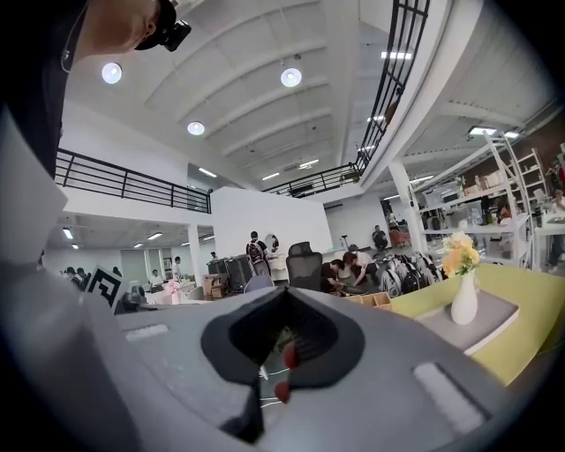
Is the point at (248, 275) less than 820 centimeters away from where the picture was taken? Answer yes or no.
yes
